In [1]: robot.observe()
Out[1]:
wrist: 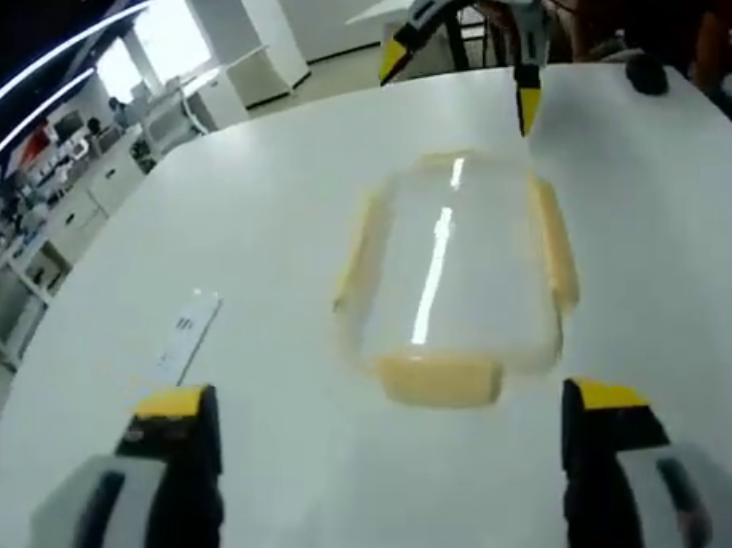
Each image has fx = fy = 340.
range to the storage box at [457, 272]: 22.9 cm
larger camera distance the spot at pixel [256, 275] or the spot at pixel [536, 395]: the spot at pixel [256, 275]
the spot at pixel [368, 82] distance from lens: 285.5 cm
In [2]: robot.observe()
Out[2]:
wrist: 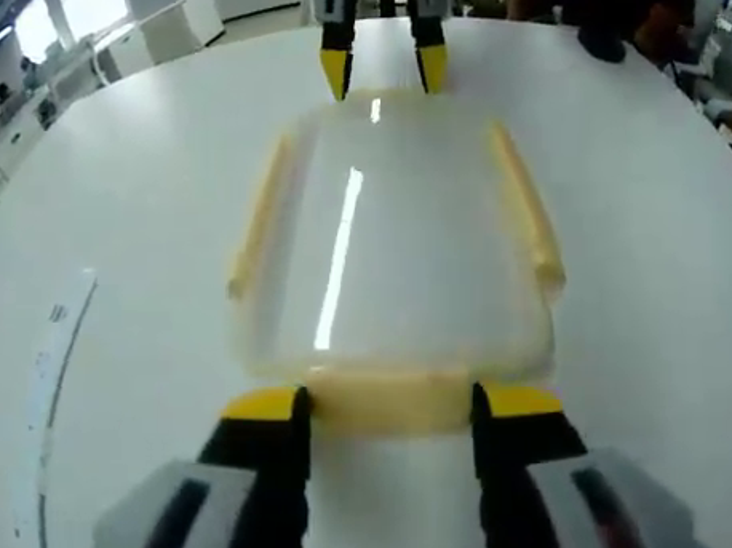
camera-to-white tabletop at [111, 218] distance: 22.1 cm
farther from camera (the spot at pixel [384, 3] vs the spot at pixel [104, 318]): the spot at pixel [384, 3]
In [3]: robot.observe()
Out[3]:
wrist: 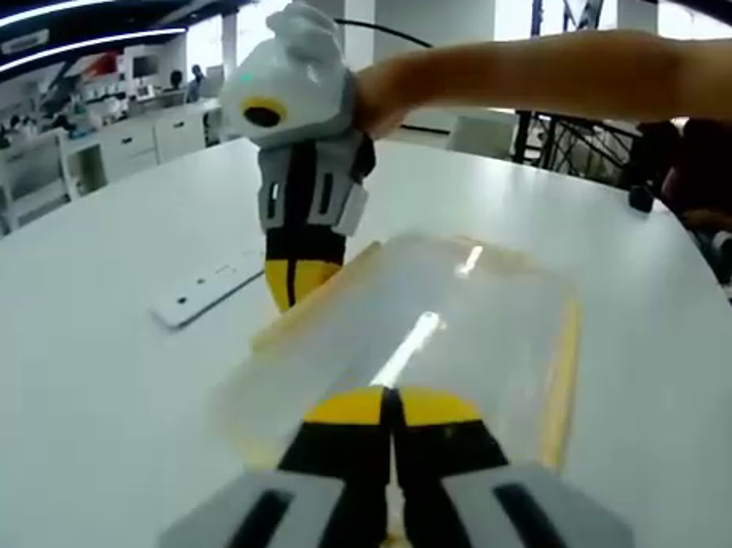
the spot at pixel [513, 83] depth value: 19.4 cm
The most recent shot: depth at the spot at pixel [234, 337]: 26.8 cm
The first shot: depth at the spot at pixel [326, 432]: 18.9 cm
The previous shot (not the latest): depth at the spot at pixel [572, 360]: 12.4 cm
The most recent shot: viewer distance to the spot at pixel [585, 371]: 22.3 cm
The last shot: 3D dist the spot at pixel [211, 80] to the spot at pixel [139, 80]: 136.8 cm
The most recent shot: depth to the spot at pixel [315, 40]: 15.9 cm
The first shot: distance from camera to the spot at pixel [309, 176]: 39.0 cm
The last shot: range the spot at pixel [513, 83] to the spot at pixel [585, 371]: 23.1 cm
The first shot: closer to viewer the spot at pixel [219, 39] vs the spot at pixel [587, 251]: the spot at pixel [587, 251]
